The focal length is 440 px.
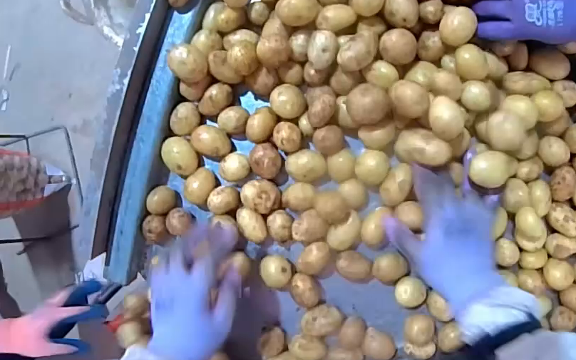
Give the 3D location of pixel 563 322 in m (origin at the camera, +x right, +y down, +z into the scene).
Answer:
(0.362, 0.187, 0.475)

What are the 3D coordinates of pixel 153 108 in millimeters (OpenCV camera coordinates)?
(-165, -87, 515)

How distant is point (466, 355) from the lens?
393 mm

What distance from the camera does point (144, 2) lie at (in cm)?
46.6

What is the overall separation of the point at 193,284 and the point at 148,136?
196 mm

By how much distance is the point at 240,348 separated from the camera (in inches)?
22.99

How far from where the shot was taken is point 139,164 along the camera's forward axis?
0.524 m

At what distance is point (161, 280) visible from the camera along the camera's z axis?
443mm

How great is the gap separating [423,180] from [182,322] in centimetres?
29.9

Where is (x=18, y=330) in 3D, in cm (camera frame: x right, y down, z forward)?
(-37.3, 19.5, 48.8)

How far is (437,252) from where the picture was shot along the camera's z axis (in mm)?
458

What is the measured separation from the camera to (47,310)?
0.519 m

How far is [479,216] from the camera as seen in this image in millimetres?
461

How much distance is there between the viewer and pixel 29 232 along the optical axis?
125.6 cm

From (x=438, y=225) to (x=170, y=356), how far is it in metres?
0.316
